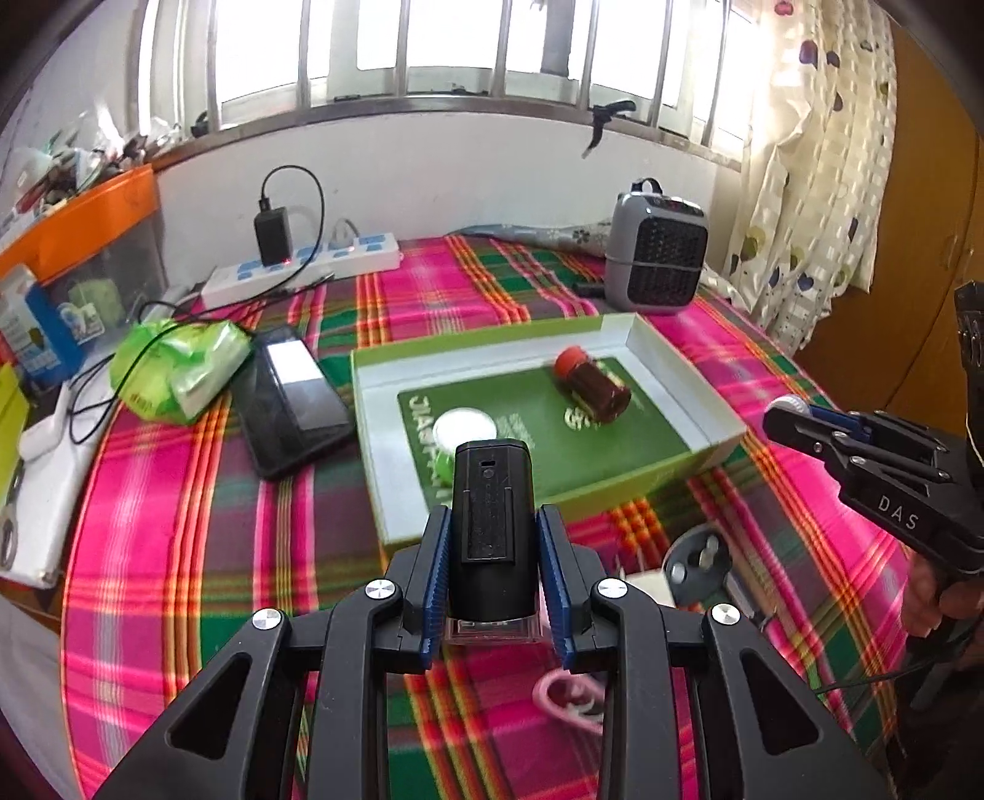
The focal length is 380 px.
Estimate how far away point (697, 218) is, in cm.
30.9
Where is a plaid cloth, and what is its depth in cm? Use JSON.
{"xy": [182, 543], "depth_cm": 16.7}
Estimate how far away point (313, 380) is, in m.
0.261
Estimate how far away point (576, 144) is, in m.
0.468
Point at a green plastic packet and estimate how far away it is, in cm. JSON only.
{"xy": [189, 365], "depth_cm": 21.2}
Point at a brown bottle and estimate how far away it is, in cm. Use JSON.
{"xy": [603, 398], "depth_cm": 24.2}
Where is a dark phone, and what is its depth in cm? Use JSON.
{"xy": [295, 418], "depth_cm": 23.4}
